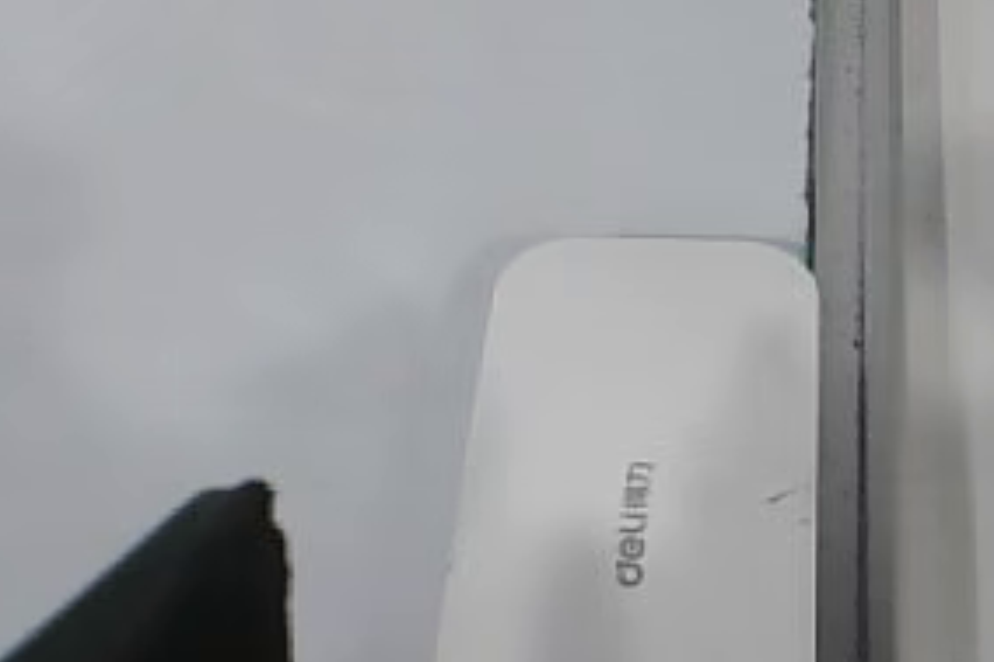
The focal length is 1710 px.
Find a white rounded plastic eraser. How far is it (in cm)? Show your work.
Position in the image: (624, 607)
Edges: (442, 603), (817, 614)
Span in pixels = sqrt((817 - 442)^2 + (614 - 603)^2) = 375 px
Actual span ≈ 6.1 cm
Depth = focal length * actual span / span in pixels = 1710 * 6.1 / 375 = 27.8 cm
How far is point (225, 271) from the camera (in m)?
0.358
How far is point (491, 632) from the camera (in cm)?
27.8
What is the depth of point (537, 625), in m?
0.279
